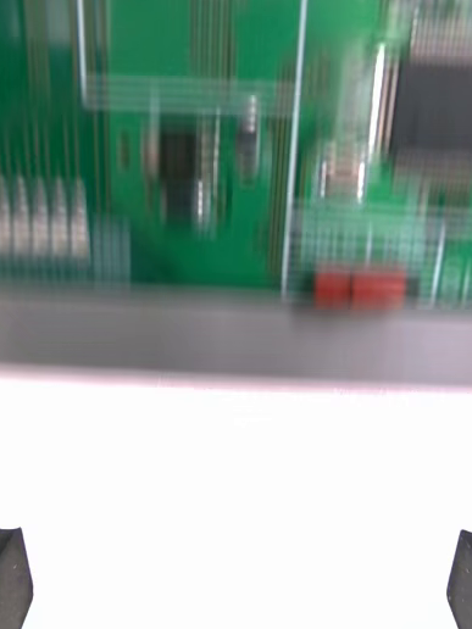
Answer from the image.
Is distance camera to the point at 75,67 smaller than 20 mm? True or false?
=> False
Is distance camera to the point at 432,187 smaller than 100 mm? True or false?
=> True
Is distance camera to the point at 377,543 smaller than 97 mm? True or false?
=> False
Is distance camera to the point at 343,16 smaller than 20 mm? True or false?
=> False
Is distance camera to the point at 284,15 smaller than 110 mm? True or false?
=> True
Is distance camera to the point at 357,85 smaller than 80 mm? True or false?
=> True
